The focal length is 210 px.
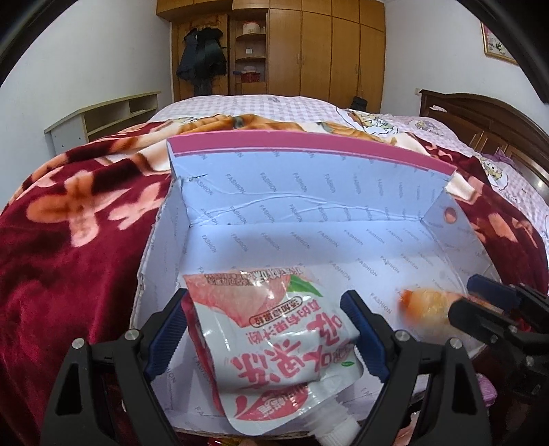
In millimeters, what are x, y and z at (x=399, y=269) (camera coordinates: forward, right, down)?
(164, 124, 33)

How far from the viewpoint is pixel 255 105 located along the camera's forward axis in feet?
2.41

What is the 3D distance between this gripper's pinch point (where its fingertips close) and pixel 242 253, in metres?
0.05

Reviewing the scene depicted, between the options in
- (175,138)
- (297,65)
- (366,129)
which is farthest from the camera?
(297,65)

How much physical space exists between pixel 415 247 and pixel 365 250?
6.8 cm

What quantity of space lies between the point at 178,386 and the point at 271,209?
16.0 cm

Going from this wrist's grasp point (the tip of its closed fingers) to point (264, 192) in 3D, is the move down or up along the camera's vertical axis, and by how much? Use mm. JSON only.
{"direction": "up", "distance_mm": 69}

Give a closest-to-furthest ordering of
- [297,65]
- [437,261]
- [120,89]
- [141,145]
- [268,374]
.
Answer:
1. [268,374]
2. [437,261]
3. [141,145]
4. [120,89]
5. [297,65]

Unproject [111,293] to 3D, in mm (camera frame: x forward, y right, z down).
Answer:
(121, -115, 44)

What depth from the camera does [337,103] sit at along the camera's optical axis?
2.30 metres

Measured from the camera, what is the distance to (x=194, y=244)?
0.18 metres

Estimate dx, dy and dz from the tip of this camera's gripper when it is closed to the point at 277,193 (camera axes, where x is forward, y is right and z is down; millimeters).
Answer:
(44, 10, -69)

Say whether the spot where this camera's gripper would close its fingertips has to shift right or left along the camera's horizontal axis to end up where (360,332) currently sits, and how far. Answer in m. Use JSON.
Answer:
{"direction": "right", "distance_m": 0.044}

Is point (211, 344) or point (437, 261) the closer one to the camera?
point (211, 344)

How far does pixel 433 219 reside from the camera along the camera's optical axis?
190 mm

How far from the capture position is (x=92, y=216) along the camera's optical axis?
0.689ft

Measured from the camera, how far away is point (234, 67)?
7.581 ft

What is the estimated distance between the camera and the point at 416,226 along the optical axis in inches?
8.05

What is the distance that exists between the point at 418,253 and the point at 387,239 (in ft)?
0.13

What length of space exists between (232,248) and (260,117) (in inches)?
22.16

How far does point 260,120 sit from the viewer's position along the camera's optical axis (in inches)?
22.19

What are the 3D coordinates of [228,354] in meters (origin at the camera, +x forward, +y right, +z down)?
(0.069, -0.014, 0.045)

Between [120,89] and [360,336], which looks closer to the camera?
[360,336]

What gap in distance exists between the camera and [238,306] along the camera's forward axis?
0.08m

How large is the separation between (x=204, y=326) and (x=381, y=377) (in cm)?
7.3

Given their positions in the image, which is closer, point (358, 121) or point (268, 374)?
point (268, 374)

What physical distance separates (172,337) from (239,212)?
126mm
